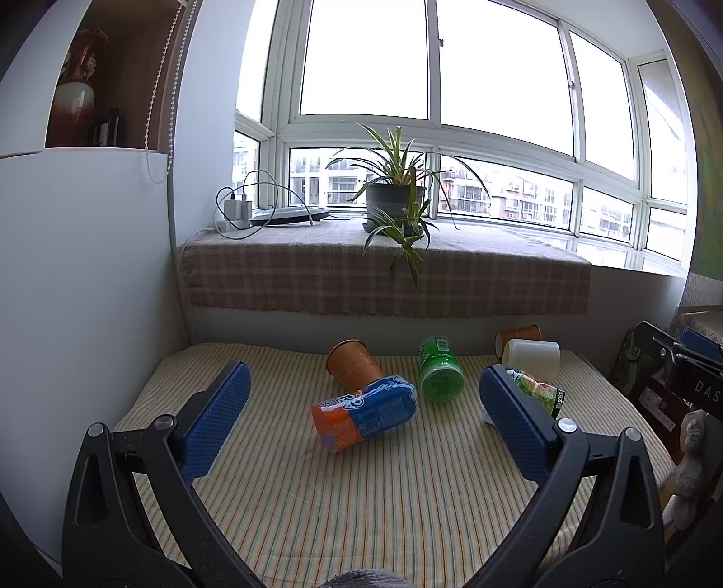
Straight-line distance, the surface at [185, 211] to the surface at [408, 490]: 63.5 cm.
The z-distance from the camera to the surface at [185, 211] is 49.9 cm.
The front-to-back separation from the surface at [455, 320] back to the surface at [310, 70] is 44.8 cm.
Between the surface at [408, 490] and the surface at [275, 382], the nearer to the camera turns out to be the surface at [408, 490].
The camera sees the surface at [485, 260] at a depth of 49.3 cm.
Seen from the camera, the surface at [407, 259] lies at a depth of 44.6 cm.
